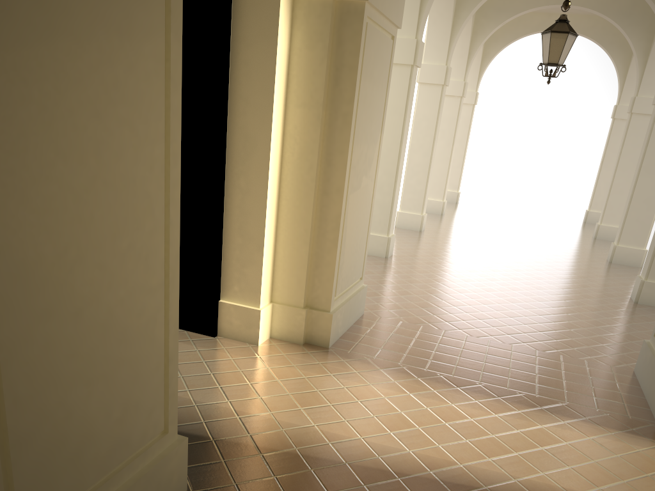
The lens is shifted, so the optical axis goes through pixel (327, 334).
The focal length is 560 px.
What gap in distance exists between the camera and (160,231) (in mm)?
3037

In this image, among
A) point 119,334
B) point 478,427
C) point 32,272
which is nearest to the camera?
point 32,272

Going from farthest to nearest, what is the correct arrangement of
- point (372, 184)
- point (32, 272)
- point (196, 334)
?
point (372, 184) > point (196, 334) > point (32, 272)

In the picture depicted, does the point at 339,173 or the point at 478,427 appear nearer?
the point at 478,427

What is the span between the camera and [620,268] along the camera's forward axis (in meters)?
13.0

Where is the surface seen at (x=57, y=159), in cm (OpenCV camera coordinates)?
(-109, -71, 227)

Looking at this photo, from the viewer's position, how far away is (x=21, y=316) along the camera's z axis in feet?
7.43

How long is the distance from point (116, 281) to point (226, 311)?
362cm

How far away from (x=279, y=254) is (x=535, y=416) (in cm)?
322

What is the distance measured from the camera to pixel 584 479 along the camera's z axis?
14.9 feet

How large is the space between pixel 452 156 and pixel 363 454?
15.2 m

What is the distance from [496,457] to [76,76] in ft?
13.2

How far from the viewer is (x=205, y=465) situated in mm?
4164

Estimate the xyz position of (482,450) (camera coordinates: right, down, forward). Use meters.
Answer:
(1.33, 0.99, 4.79)

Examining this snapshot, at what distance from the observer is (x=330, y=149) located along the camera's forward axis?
5892mm

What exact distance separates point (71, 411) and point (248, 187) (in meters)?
3.78

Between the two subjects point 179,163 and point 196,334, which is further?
point 196,334

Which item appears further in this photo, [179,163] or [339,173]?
[339,173]

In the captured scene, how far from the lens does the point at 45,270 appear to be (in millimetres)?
2334

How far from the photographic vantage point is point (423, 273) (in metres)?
10.5

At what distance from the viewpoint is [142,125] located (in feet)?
8.89

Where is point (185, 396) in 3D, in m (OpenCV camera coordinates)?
(-1.30, 0.57, 5.11)

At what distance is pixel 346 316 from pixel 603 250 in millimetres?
10932
